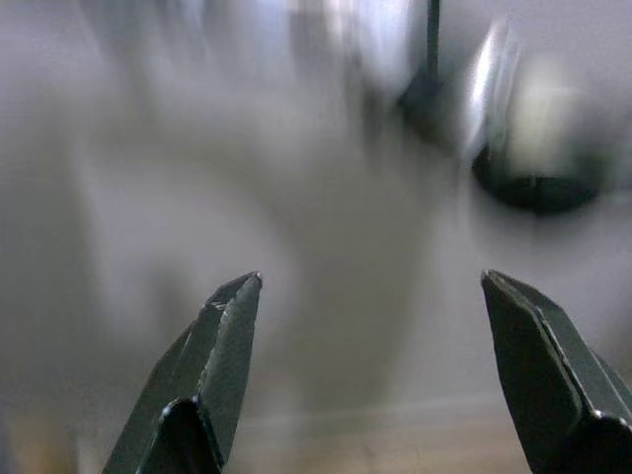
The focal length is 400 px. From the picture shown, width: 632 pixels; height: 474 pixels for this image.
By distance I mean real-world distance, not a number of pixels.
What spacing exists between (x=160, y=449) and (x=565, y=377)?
0.070m

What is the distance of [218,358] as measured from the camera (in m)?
0.079

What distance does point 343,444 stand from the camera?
32.55 inches

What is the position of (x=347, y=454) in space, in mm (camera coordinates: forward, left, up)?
(818, -57, -445)

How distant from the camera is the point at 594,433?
0.217ft

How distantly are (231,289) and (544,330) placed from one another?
0.068 meters

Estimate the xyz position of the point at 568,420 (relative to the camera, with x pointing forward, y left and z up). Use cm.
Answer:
(6.9, -4.3, -3.2)

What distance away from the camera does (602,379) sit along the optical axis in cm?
7.2

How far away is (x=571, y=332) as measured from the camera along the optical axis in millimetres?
82

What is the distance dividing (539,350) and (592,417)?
16 mm

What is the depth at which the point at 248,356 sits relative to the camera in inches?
4.11

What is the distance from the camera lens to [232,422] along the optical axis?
0.279ft

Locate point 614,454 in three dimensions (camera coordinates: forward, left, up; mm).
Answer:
(68, -50, -37)

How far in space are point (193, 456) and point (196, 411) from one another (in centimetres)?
1.2

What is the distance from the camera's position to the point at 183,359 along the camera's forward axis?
77mm

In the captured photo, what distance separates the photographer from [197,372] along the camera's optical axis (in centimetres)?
7.4
